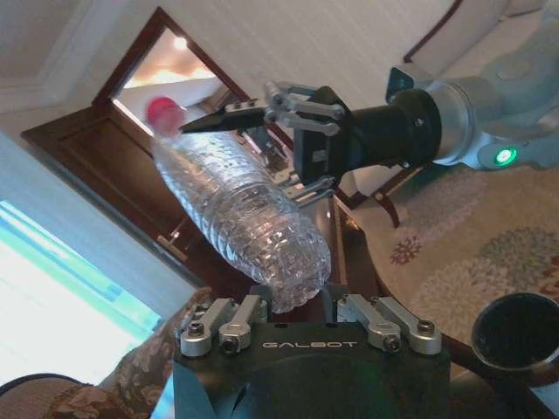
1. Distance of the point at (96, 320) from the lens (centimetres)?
approx. 247.4 centimetres
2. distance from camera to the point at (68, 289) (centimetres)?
approx. 242.0 centimetres
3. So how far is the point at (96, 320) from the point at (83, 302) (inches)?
approx. 6.4 inches
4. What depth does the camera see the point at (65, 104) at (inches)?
approx. 93.0 inches
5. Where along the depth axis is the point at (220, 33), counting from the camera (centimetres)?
approx. 216.2 centimetres
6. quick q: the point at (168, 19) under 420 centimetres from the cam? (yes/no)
yes
